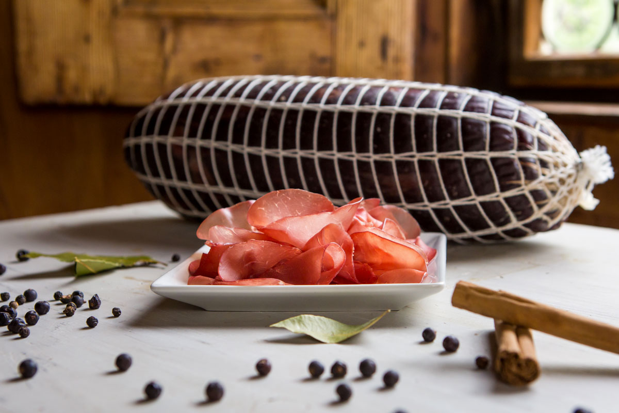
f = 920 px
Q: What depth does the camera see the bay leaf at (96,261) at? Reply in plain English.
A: Its depth is about 55.9 centimeters.
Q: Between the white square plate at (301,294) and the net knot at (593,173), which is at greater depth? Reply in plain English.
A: The net knot, by depth.
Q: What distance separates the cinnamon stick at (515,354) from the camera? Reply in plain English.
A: Close to 40.1 centimeters.
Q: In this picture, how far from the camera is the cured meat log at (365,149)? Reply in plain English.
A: Approximately 62.0 centimeters.
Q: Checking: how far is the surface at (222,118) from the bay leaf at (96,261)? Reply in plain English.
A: About 16.1 centimeters.
